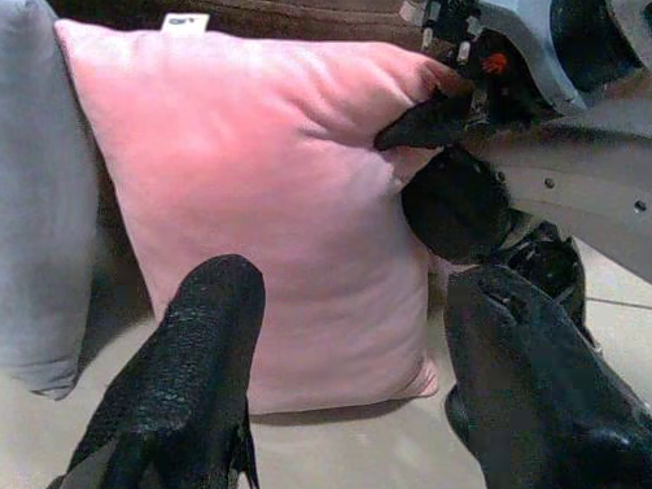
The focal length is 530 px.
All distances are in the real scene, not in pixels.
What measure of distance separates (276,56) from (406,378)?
363mm

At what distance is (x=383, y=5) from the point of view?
0.35 meters

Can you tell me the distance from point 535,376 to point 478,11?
8.42 inches

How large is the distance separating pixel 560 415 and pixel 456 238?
1.059ft

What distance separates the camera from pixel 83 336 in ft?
1.80

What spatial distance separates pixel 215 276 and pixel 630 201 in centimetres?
25.3

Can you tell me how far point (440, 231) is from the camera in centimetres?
38.7

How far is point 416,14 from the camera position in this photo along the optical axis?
25.9cm

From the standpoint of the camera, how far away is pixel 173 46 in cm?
32.8

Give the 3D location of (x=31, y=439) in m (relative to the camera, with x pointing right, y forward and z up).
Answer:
(-0.298, 0.525, -0.197)

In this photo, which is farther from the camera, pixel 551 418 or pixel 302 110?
pixel 302 110

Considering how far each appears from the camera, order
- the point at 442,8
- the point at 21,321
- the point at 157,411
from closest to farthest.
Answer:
the point at 157,411 < the point at 442,8 < the point at 21,321

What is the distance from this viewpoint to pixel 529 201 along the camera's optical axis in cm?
33.2

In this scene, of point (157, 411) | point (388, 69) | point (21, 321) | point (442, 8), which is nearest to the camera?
point (157, 411)

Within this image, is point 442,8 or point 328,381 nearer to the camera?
point 442,8

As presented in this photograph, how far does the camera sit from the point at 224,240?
37.3 cm

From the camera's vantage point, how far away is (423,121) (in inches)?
12.27

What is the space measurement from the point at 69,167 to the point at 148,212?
82 millimetres

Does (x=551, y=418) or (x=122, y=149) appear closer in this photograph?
(x=551, y=418)

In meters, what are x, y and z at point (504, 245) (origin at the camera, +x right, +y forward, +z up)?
(0.124, 0.369, -0.001)

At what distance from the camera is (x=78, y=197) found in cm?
42.4

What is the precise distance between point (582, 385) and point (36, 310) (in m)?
0.50

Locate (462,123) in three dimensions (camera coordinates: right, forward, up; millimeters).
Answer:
(75, 292, 66)
